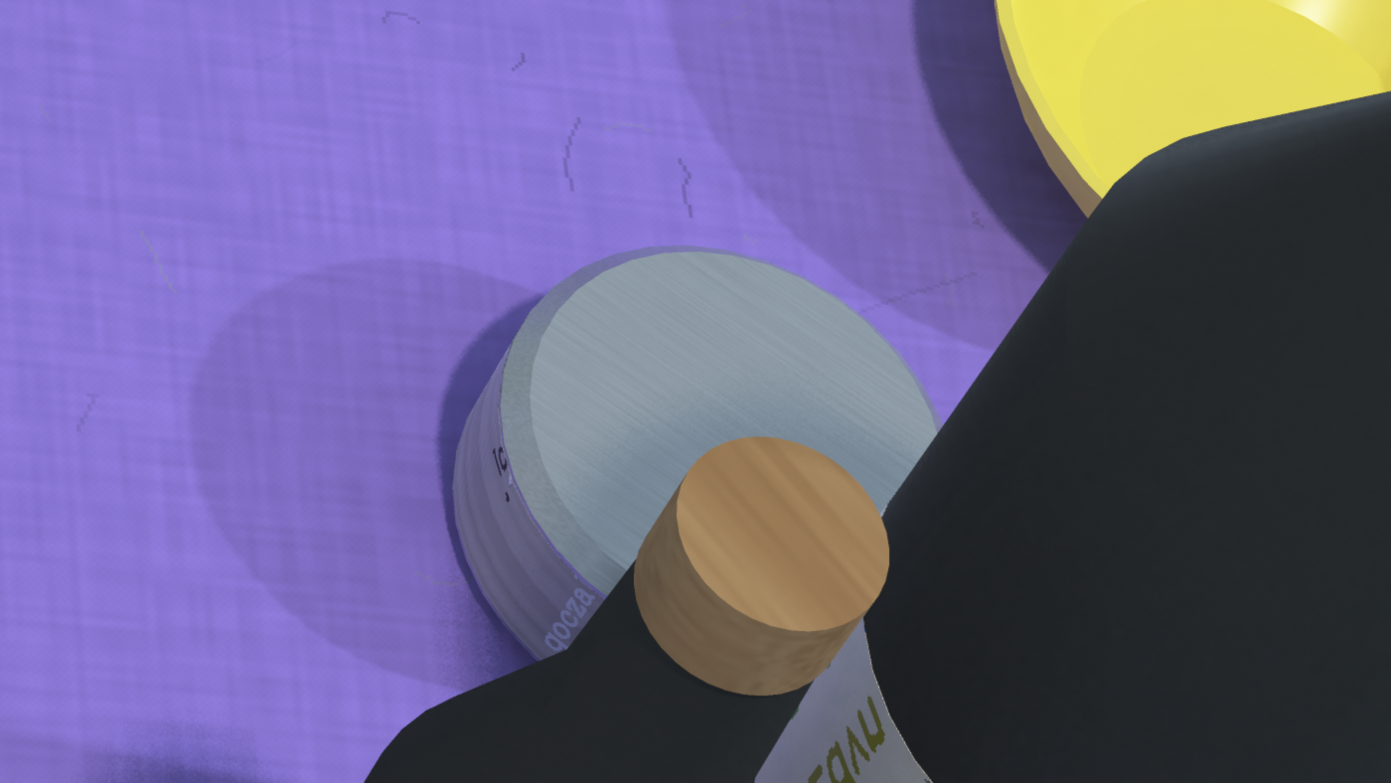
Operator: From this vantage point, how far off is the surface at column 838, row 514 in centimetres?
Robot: Approximately 81.3 cm.
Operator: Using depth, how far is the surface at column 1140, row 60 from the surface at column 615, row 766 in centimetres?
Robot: Approximately 38.9 cm.
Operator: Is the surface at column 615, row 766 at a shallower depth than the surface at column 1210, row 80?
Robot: Yes.
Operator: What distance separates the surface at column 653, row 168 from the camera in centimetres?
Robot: Approximately 114.0 cm.
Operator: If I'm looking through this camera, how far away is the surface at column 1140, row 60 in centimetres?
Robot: Approximately 119.1 cm.
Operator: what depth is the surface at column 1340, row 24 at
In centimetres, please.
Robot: Approximately 121.3 cm.
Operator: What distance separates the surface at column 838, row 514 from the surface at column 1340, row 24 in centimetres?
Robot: Approximately 42.3 cm.
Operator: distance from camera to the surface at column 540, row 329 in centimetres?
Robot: Approximately 106.6 cm.
